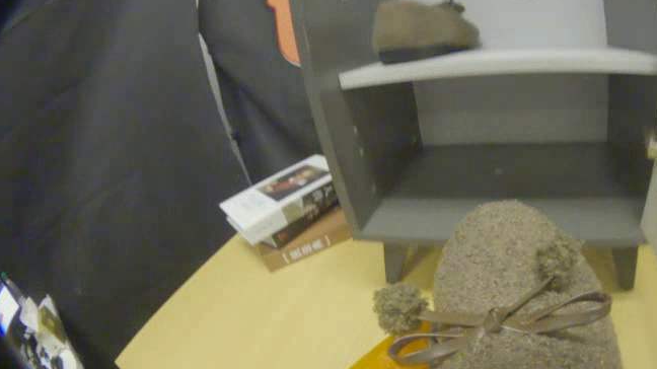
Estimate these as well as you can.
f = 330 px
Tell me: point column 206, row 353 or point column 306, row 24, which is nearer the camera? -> point column 306, row 24
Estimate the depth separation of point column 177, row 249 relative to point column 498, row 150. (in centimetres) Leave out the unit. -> 48.5
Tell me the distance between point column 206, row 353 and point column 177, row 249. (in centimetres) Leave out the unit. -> 58.6
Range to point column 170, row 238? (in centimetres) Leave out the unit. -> 94.2
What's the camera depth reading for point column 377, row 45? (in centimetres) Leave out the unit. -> 32.8
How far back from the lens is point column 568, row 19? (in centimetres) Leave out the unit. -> 35.6
